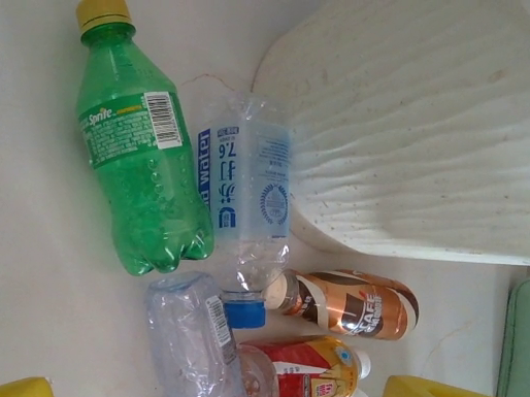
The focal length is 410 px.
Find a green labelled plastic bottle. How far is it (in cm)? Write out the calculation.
Location: (129, 107)
Opposite edges: (88, 146), (182, 120)
Span in pixels = √((182 − 88)² + (146 − 120)²) = 98 px
Actual span ≈ 5.5 cm
Depth = focal length × actual span ÷ span in pixels = 410 × 5.5 ÷ 98 = 23.0 cm
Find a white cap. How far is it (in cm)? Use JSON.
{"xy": [365, 361], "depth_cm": 35.3}
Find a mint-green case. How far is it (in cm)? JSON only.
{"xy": [518, 386], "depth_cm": 59.5}
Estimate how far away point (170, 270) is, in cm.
23.6
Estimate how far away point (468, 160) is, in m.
0.21
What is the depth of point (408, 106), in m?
0.22
